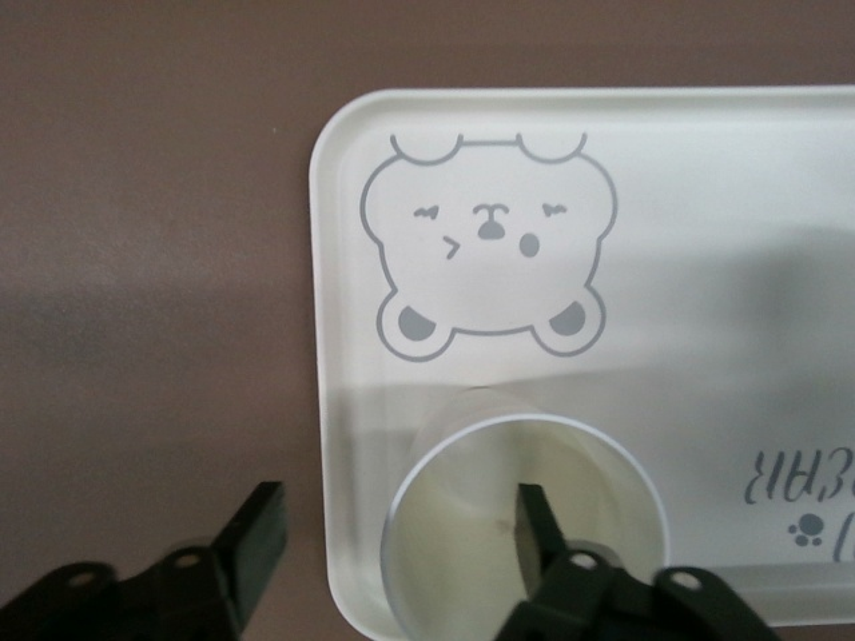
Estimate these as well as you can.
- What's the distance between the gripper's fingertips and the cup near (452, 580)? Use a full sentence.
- The separation between the fingertips and the cup measures 3.6 centimeters.
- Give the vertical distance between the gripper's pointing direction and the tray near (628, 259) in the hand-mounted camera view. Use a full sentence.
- The vertical component of the tray's offset from the gripper axis, in the wrist image, is 8.5 centimeters up.
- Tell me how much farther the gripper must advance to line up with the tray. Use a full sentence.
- Only counting the approach direction, the tray is forward of the fingertip plane by 5.6 centimeters.
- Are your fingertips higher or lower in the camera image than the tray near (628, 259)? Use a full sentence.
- The fingertips are lower in the camera image.
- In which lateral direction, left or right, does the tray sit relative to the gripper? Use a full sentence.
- For alignment with the tray, the direction of travel is right.
